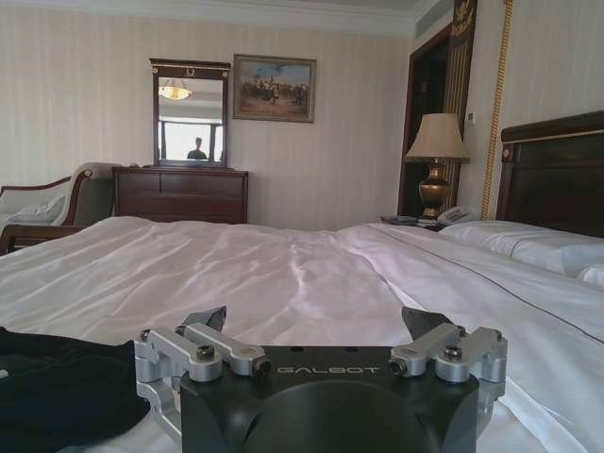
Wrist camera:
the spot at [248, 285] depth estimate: 853 millimeters
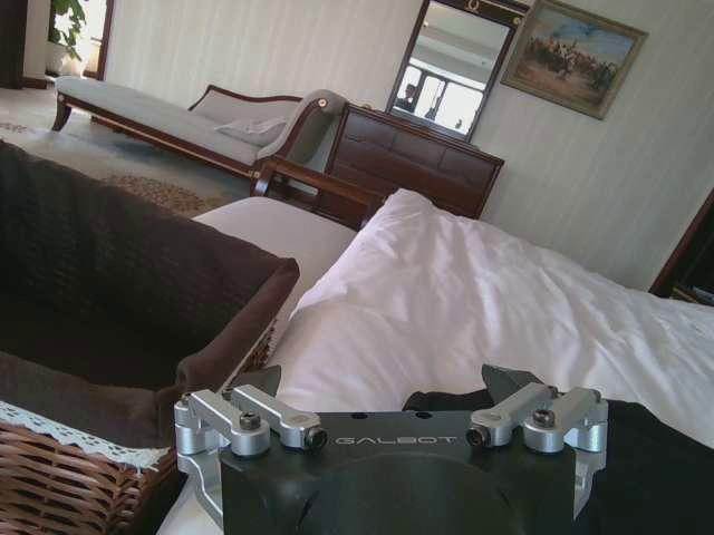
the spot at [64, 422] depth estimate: 245 millimeters
